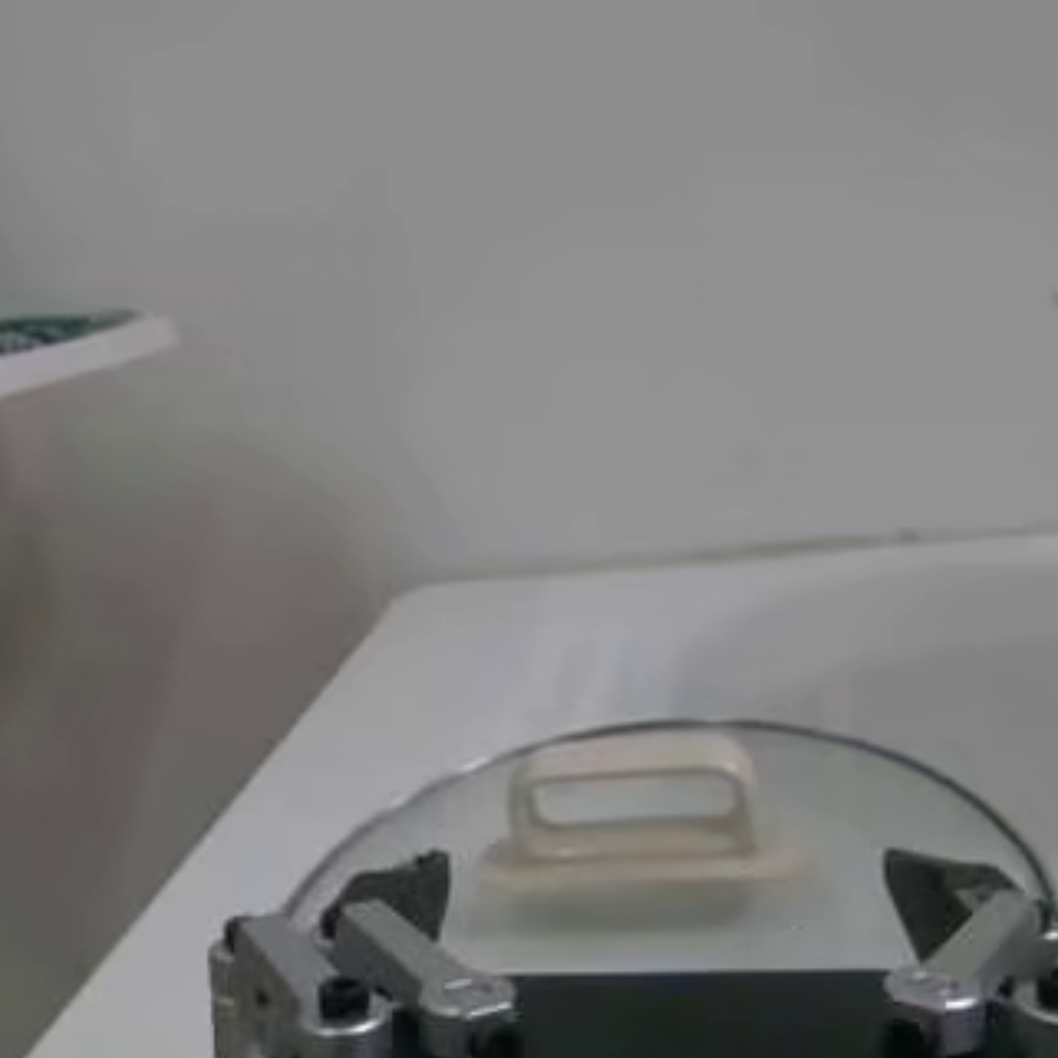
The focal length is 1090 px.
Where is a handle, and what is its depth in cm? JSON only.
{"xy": [644, 756], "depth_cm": 37.5}
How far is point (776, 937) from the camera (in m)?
0.38
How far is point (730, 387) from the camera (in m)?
0.72
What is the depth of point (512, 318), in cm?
71.9
